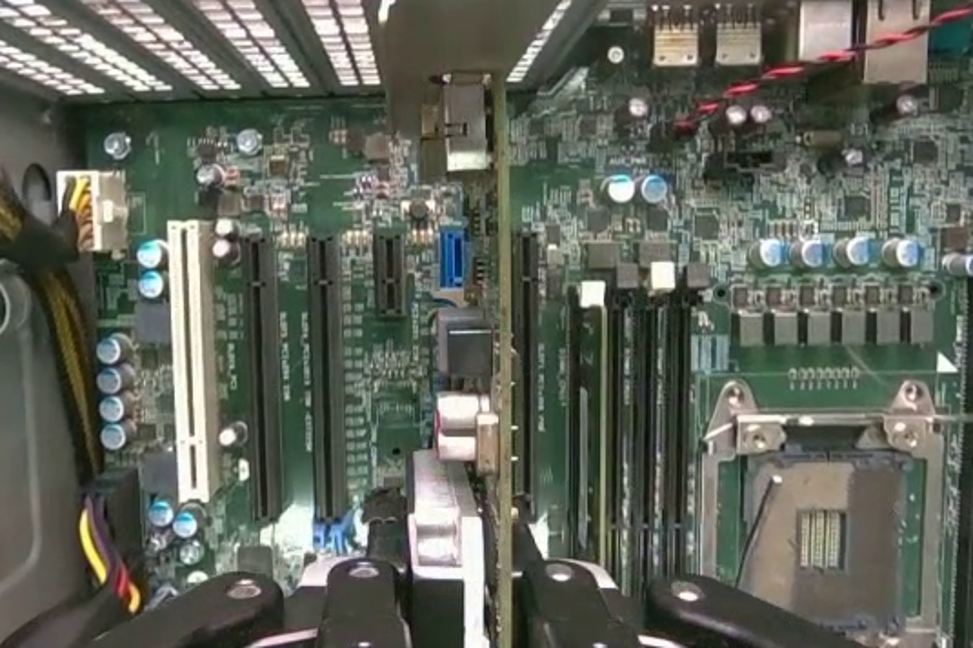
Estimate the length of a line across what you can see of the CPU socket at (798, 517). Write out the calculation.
Actual size ≈ 7.7 cm
Opposite edges: (700, 516), (940, 519)
Size in pixels = √((940 − 700)² + (519 − 516)²) = 240 px
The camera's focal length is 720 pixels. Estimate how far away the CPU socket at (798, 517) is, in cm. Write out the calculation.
Depth = focal length × actual size / size in pixels = 720 × 7.7 / 240 = 23.1 cm
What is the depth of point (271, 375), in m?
0.228
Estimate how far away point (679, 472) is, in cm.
22.5
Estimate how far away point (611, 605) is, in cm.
10.3
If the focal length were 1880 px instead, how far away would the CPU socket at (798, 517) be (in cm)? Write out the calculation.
Depth = focal length × actual size / size in pixels = 1880 × 7.7 / 240 = 60.3 cm
